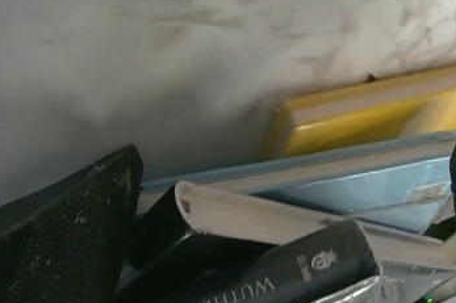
Question: Which side edge, right or left, would the pale blue cover near (369, 182) leave the frame through if it took the longest horizontal path out?
Answer: left

Question: If the image were rotated by four quarter turns, would the pale blue cover near (369, 182) sit on the left or right?
Answer: right

Question: Nudging the yellow book near (409, 109) sideways with fingers on its right side in the camera's view: toward the gripper or away from the gripper?
Answer: toward the gripper

